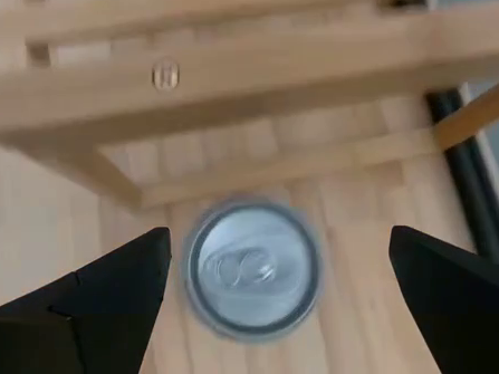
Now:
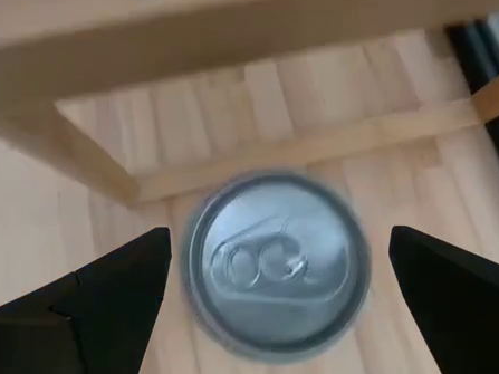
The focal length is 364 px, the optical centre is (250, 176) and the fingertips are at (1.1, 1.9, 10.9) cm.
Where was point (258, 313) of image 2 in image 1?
[238, 305]
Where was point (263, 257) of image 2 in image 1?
[243, 265]
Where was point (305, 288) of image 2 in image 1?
[273, 288]
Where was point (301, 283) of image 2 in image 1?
[271, 284]
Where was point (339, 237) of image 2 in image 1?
[300, 251]
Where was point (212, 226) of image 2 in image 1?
[206, 239]
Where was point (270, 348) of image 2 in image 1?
[248, 332]
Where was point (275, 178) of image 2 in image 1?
[256, 206]
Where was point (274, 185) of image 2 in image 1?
[253, 211]
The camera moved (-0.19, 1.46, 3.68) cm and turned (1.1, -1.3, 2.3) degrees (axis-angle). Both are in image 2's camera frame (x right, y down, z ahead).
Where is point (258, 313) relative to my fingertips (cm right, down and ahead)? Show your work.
In image 1: (238, 305)
Lens distortion: small
With the camera's turn undone = (238, 305) rotated by (-1.1, 1.3, -2.3) degrees = (252, 313)
Parallax in x = 252 - 258 = -6 px, too small to triangulate
Depth by eye: about 10.5 cm
Right of the camera = (x - centre x) * depth / focal length = (258 - 250) * 10.5 / 364 = 0.2 cm
Down from the camera = (y - centre y) * depth / focal length = (313 - 176) * 10.5 / 364 = 4.0 cm
From the fingertips = (right, down, depth) - fingertips = (0.2, 4.0, 10.5) - (1.1, 1.9, 10.9) = (-0.9, 2.1, -0.4) cm
Between the fingers? no
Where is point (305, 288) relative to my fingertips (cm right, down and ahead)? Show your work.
In image 1: (273, 288)
Lens distortion: small
With the camera's turn undone = (273, 288) rotated by (-1.1, 1.3, -2.3) degrees = (286, 295)
Parallax in x = 286 - 305 = -19 px
Pixels from centre = 286 - 250 = 36 px
Depth = (focal length * move right - pixels from centre * move ahead) / parallax = (364 * (-0.19) - 36 * 3.68) / (-19) = (-69.16 - 132.48) / (-19) = -201.64 / (-19) = 10.6 cm
Right of the camera = (x - centre x) * depth / focal length = (305 - 250) * 10.6 / 364 = 1.6 cm
Down from the camera = (y - centre y) * depth / focal length = (288 - 176) * 10.6 / 364 = 3.3 cm
From the fingertips = (right, down, depth) - fingertips = (1.6, 3.3, 10.6) - (1.1, 1.9, 10.9) = (0.5, 1.4, -0.3) cm
Between the fingers? maybe
